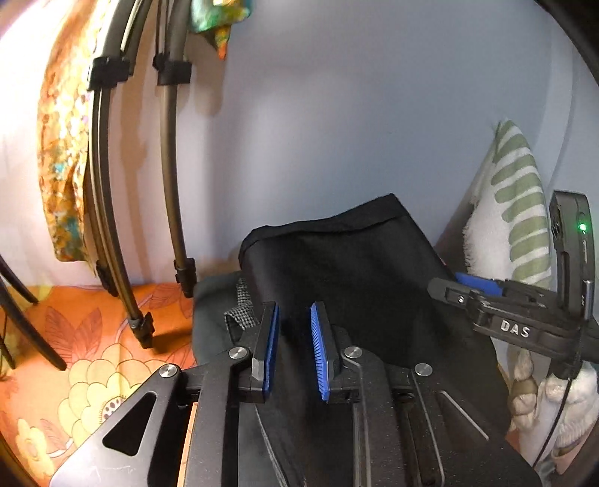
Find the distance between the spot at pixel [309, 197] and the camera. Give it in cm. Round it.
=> 28
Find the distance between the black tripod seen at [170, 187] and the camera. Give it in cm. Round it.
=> 18
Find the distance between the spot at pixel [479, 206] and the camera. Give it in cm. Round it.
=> 36
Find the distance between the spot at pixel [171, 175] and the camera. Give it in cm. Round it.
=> 17
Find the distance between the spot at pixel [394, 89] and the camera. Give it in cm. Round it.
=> 21
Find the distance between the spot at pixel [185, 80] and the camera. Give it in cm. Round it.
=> 13
